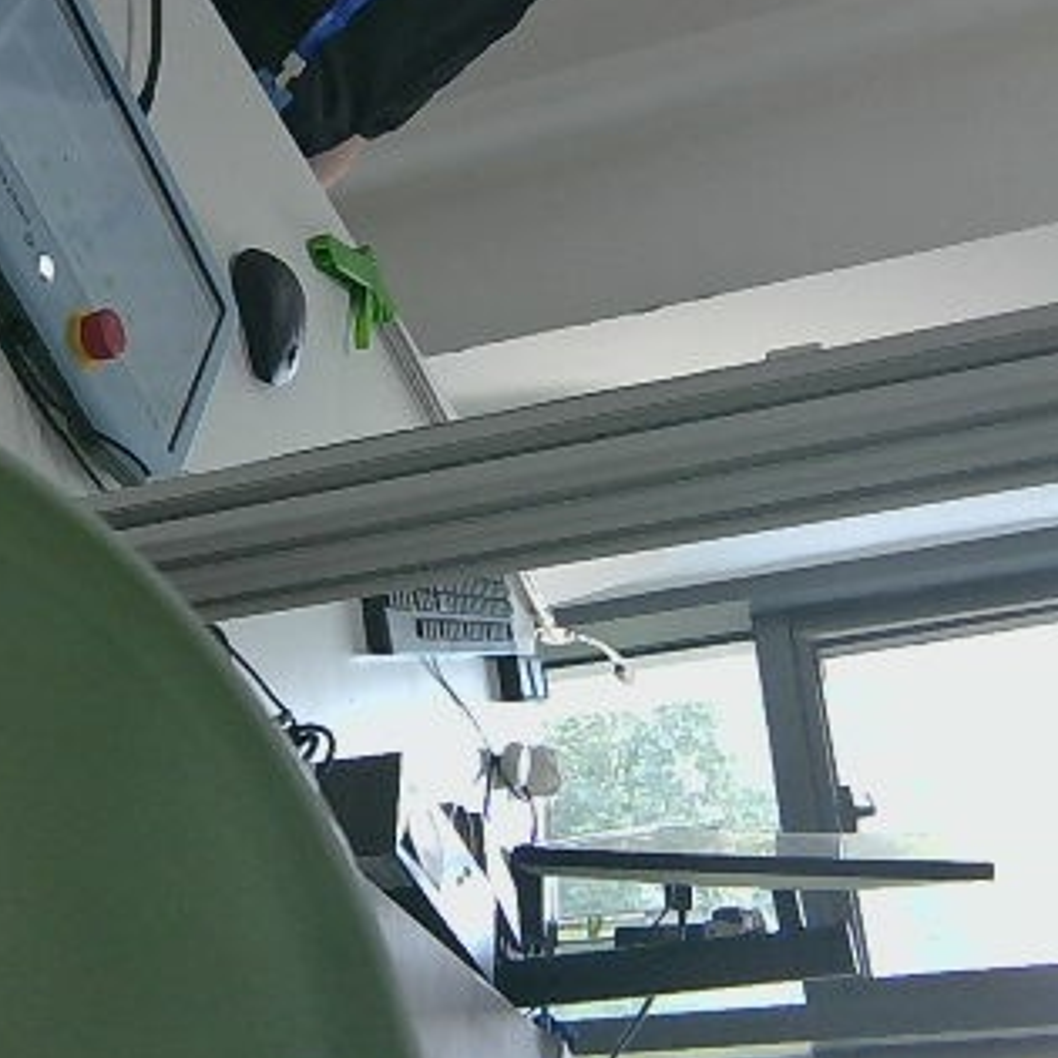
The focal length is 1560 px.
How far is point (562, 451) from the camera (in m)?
0.514
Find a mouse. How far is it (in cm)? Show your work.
Position in the image: (267, 287)
Edges: (259, 250), (286, 382)
Apparent size = √((286 − 259)² + (382 − 250)²) = 135 px
Physical size ≈ 10.4 cm
Depth = focal length × physical size / apparent size = 1560 × 10.4 / 135 = 120.2 cm
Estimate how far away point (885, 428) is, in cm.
48.2
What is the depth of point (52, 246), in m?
0.874
